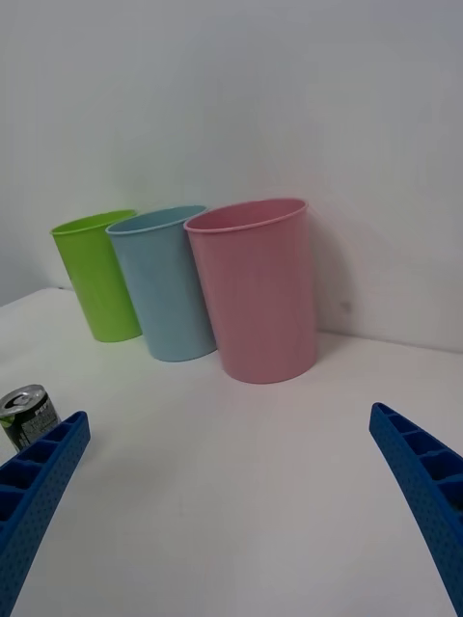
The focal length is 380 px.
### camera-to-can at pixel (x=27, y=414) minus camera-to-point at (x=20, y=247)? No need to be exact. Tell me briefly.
I'd say -77 cm.

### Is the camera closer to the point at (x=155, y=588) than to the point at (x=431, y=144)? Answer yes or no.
Yes.

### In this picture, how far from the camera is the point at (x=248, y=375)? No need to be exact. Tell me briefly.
I'd say 53 cm.

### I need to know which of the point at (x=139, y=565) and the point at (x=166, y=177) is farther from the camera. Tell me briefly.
The point at (x=166, y=177).

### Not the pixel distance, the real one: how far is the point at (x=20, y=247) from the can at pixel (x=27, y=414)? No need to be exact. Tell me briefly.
They're about 93 cm apart.

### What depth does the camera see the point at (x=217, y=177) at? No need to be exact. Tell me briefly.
Roughly 62 cm from the viewpoint.

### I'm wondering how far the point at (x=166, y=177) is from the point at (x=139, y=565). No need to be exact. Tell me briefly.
I'd say 59 cm.

